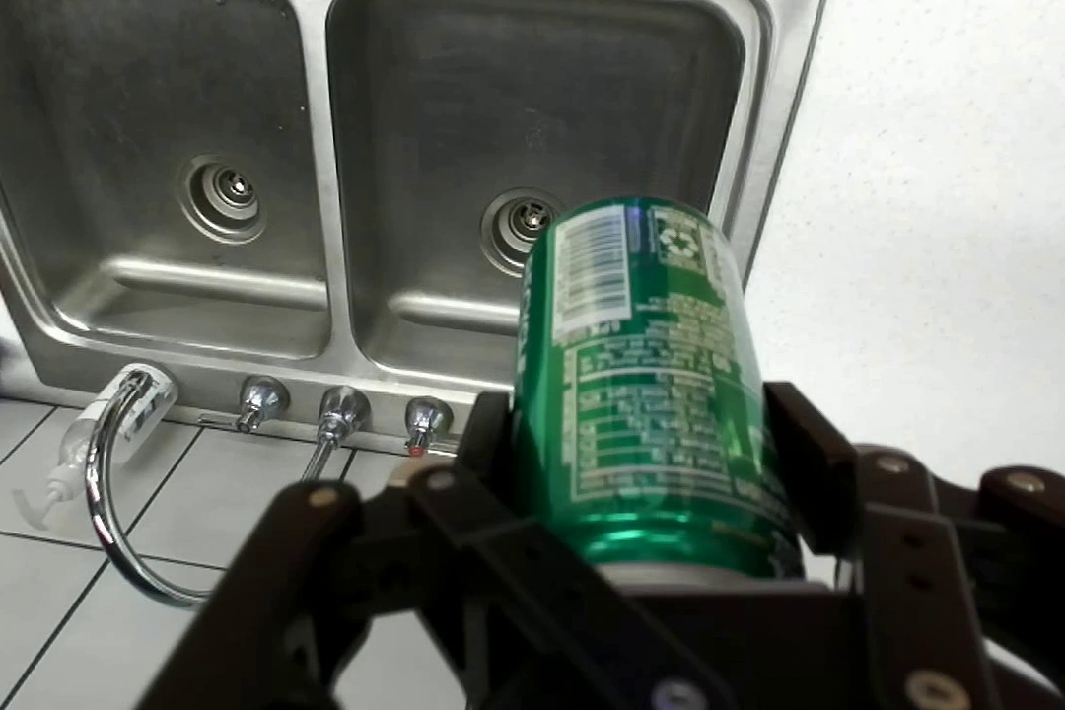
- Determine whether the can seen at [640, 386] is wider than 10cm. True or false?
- false
